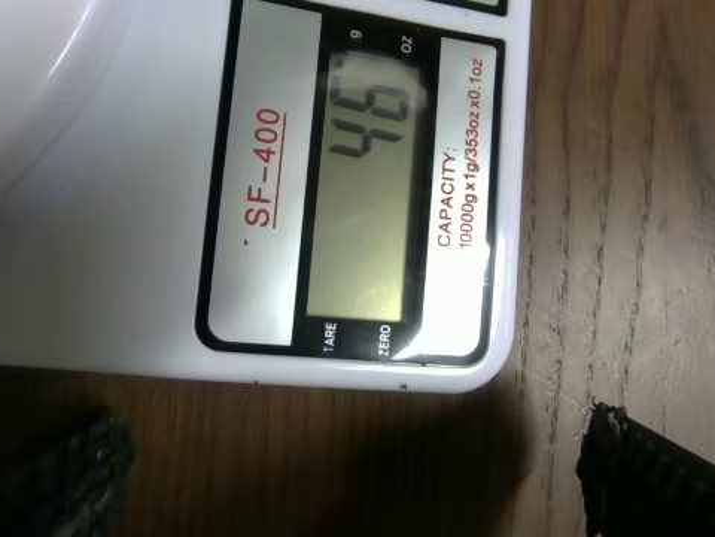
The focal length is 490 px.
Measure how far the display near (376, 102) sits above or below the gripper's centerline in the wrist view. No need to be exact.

In the tool frame, the up-or-down offset from the tool line to the display near (376, 102) is 0.06 meters up.

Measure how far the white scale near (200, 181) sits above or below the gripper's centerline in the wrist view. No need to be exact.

In the tool frame, the up-or-down offset from the tool line to the white scale is 0.05 meters up.

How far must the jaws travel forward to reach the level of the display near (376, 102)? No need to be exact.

The axial distance from the jaws to the display near (376, 102) is 0.03 meters.

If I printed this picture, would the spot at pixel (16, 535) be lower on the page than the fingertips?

Yes.

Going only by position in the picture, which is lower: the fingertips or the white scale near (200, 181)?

In the picture, the fingertips appear lower than the white scale near (200, 181).

